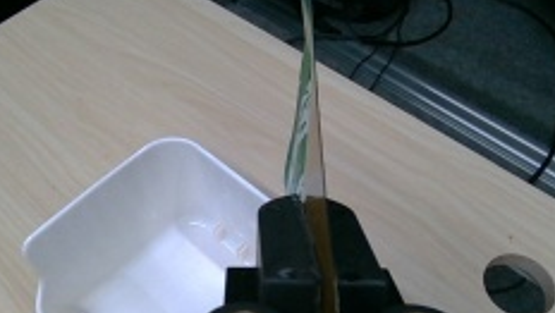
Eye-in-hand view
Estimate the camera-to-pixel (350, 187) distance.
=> ~0.423 m
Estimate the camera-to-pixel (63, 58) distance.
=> ~0.515 m
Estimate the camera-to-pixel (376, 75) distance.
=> ~1.424 m
